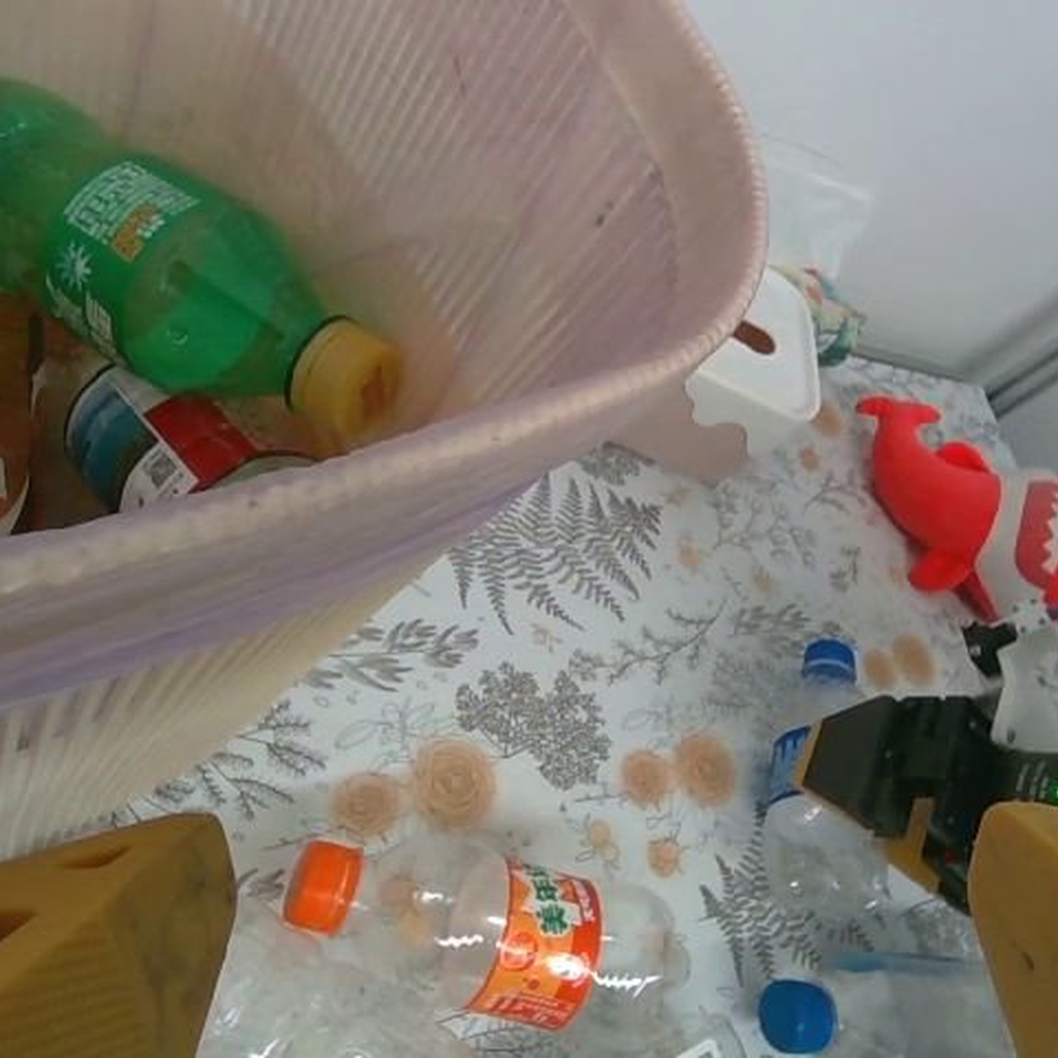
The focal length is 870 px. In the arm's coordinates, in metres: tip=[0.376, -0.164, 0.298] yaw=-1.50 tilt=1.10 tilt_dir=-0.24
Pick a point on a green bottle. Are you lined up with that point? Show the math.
Green bottle: at (177, 274)
Where the gripper would land, going straight down: (190, 1011)
Error right in the picture ≈ -0.066 m
Error up in the picture ≈ 0.167 m
Picture right, in the arm's axes = (cos(yaw), sin(yaw)) = (cos(-1.50), sin(-1.50)) = (0.071, -0.997)
Picture up, in the arm's axes = (-sin(yaw), cos(yaw)) = (0.997, 0.071)
Move = error right × picture right + error up × picture up = -0.066 × (0.071, -0.997) + 0.167 × (0.997, 0.071) = (0.162, 0.078) m
New position = tip + move = (0.376, -0.164) + (0.162, 0.078) = (0.538, -0.086) m
Distance to move = √(0.162² + 0.078²) = 0.180 m
Lined up (within 0.02 m)? 0.180 ≥ 0.02, so no
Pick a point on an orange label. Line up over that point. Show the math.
Orange label: at (530, 937)
Where the gripper would land, going straight down: (190, 1011)
Error right in the picture ≈ 0.105 m
Error up in the picture ≈ 0.024 m
Picture right, in the arm's axes = (cos(yaw), sin(yaw)) = (cos(-1.50), sin(-1.50)) = (0.071, -0.997)
Picture up, in the arm's axes = (-sin(yaw), cos(yaw)) = (0.997, 0.071)
Move = error right × picture right + error up × picture up = 0.105 × (0.071, -0.997) + 0.024 × (0.997, 0.071) = (0.031, -0.103) m
New position = tip + move = (0.376, -0.164) + (0.031, -0.103) = (0.407, -0.267) m
Distance to move = √(0.031² + (-0.103)²) = 0.108 m
Already lined up (within 0.02 m)? 0.108 ≥ 0.02, so no
